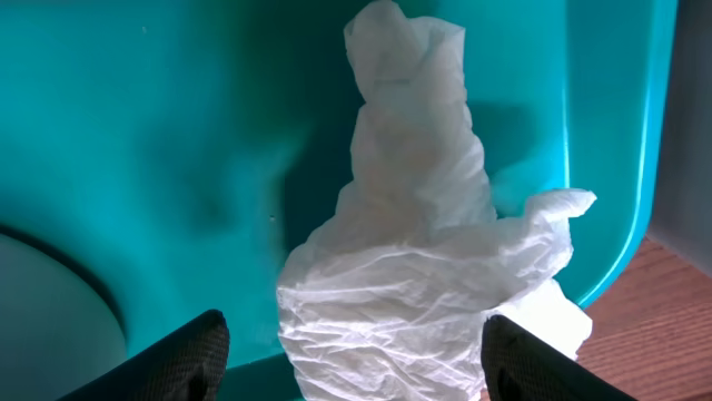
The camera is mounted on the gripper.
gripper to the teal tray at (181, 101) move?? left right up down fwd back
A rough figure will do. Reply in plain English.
Should be 0.04 metres to the left, 0.05 metres up and 0.02 metres forward.
